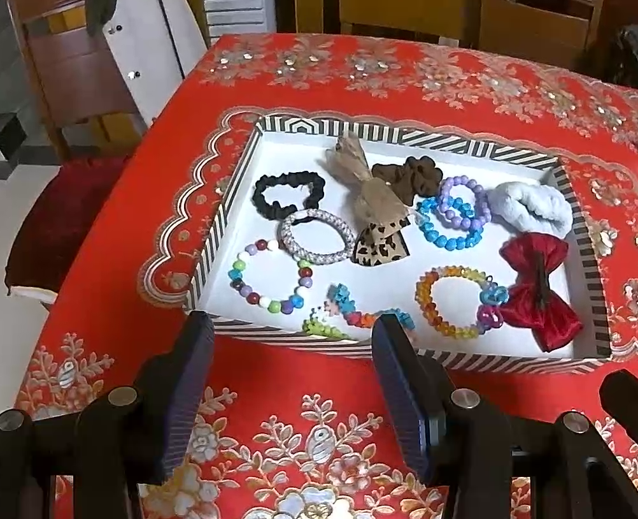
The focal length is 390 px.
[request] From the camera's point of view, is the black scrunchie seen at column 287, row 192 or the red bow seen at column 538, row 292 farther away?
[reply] black scrunchie
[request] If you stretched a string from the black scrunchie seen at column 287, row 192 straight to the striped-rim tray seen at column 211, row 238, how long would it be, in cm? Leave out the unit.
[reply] 10.1
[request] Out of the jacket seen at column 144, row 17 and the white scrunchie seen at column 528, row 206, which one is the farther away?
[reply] jacket
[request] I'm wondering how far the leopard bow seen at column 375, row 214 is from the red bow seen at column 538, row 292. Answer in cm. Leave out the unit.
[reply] 15.4
